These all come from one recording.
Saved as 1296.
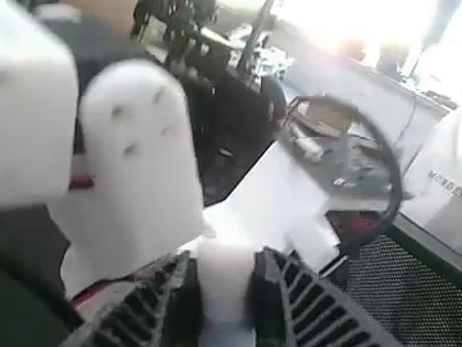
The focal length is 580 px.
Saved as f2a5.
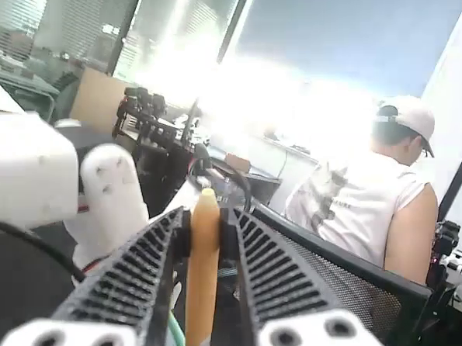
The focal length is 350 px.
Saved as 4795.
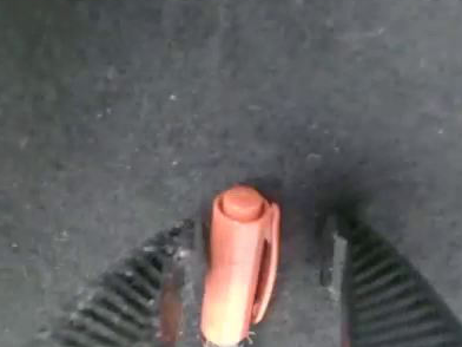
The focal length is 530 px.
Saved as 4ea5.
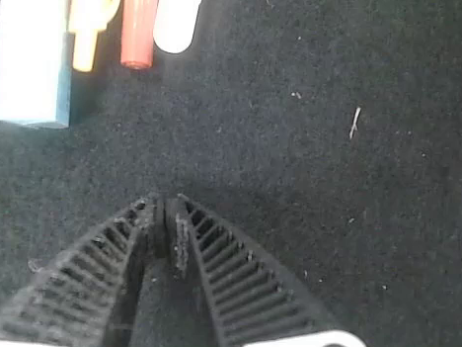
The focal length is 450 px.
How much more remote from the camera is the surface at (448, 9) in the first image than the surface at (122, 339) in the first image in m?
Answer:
2.986
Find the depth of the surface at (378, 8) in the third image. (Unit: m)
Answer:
0.091
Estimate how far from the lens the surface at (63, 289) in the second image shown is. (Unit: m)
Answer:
0.492
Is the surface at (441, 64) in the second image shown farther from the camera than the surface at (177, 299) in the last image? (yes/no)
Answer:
yes
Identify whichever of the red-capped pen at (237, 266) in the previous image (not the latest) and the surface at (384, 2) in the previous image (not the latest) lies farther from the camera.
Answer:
red-capped pen at (237, 266) in the previous image (not the latest)
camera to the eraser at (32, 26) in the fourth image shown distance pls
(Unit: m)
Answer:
0.116
